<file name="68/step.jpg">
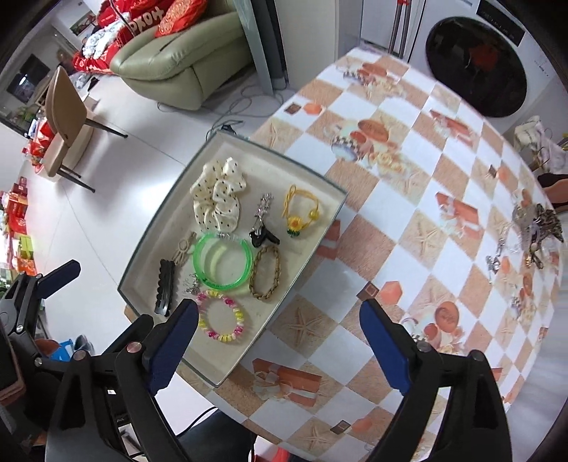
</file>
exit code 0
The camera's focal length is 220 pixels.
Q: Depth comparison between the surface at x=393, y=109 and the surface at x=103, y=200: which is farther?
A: the surface at x=103, y=200
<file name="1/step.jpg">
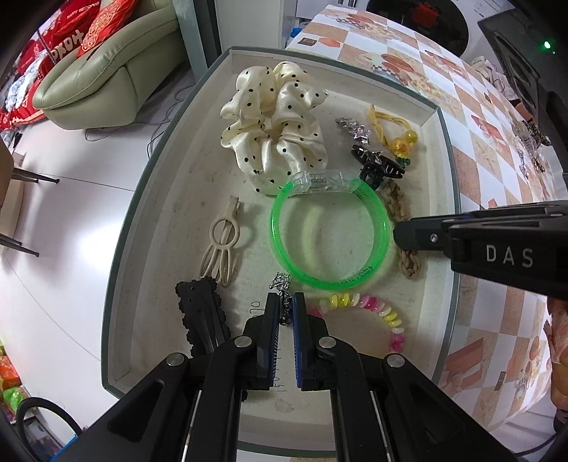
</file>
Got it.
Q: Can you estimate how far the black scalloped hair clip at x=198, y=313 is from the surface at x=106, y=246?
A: 0.881 m
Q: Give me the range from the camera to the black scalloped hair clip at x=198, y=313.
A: 0.118 m
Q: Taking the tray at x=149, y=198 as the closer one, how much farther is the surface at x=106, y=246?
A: 0.553 m
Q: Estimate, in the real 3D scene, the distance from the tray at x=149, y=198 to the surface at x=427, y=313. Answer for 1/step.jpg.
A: 0.208 m
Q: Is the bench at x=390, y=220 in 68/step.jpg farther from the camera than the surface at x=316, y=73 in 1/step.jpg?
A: yep
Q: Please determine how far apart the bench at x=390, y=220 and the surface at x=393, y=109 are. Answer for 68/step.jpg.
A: 0.208 m
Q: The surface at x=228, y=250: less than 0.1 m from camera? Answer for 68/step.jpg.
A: nope
